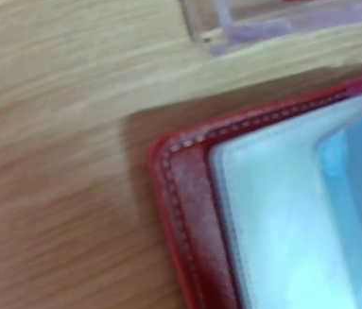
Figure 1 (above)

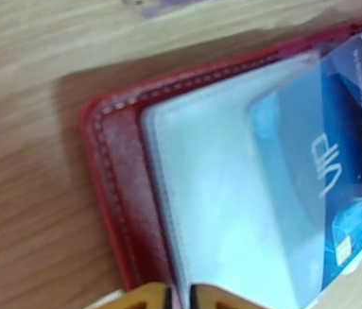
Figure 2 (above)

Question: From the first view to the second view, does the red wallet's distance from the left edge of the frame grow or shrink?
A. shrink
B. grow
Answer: A.

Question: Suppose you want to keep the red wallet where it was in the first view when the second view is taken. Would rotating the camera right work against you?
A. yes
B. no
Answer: A.

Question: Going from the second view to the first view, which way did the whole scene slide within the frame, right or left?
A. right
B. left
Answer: A.

